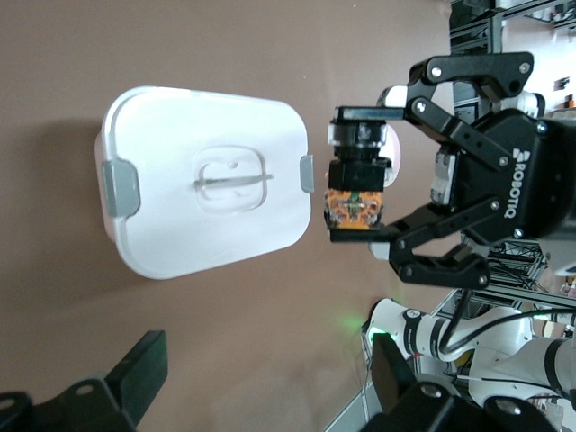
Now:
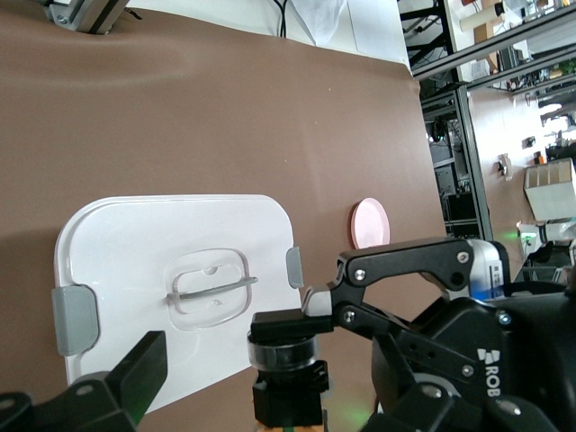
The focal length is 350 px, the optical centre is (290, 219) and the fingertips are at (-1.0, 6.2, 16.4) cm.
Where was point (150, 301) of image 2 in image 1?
[181, 184]
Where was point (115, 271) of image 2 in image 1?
[152, 153]
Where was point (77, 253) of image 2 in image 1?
[121, 132]
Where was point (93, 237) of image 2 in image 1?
[134, 119]
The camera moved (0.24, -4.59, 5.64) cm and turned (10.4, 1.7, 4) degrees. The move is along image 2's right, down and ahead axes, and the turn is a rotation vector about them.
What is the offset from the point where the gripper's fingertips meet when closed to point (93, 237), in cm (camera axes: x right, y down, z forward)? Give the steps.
Same point in image 1: (134, 119)
Lens distortion: small
Corrected for the turn = (134, 119) rotated by (-10.4, -1.7, -4) degrees = (122, 195)
Parallax in y = 195 − 237 = -42 px
Pixels from centre = 195 − 219 = -24 px
Depth = (focal length × move down − pixels from centre × move ahead) / parallax = (350 × (-4.59) − (-24) × 5.64) / (-42) = (-1606.5 − (-135.36)) / (-42) = -1471.14 / (-42) = 35.0 cm
Right of the camera ≈ -20.0 cm
Down from the camera ≈ 1.8 cm
From the fingertips = (right, down, depth) − fingertips = (-20.0, 1.8, 35.0) − (-1.0, 6.2, 16.4) = (-19.0, -4.4, 18.6) cm
Between the fingers? no
